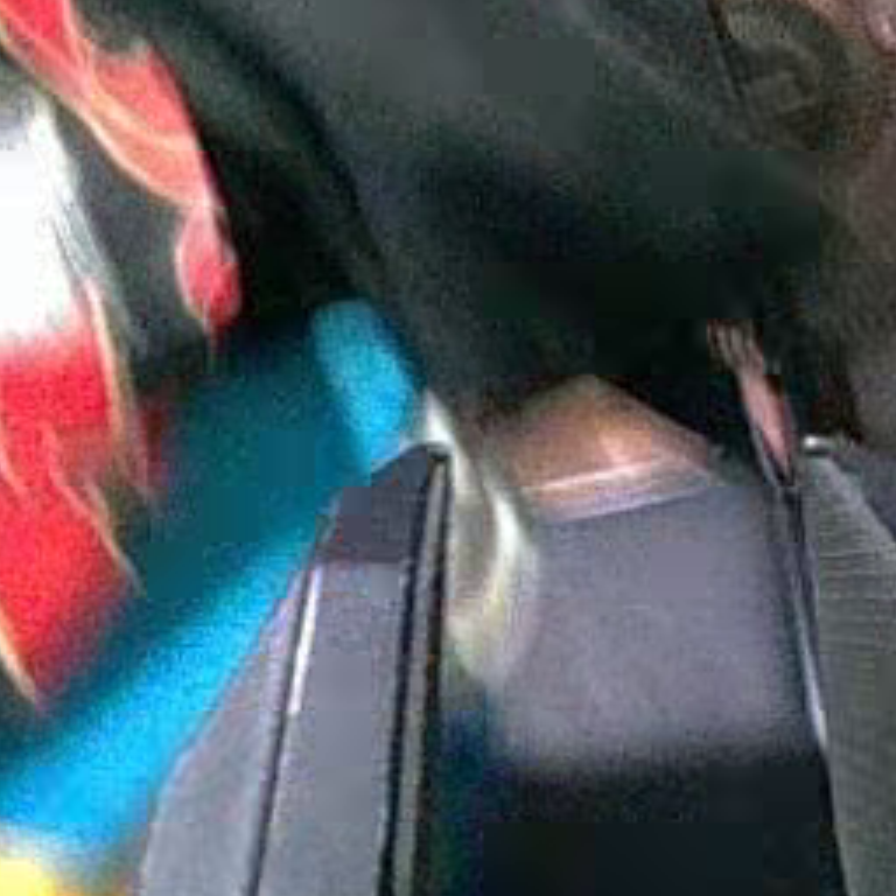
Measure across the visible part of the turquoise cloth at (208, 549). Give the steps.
Real size ≈ 9.1 cm
Opposite edges: (14, 832), (371, 313)
Size in pixels = √((371 − 14)² + (832 − 313)²) = 630 px
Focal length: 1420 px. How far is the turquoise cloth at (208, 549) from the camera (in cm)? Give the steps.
Depth = focal length × real size / size in pixels = 1420 × 9.1 / 630 = 20.5 cm
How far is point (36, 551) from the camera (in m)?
0.193
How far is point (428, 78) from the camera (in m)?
0.226
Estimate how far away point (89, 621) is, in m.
0.193
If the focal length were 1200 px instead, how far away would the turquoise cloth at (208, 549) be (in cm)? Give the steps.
Depth = focal length × real size / size in pixels = 1200 × 9.1 / 630 = 17.3 cm
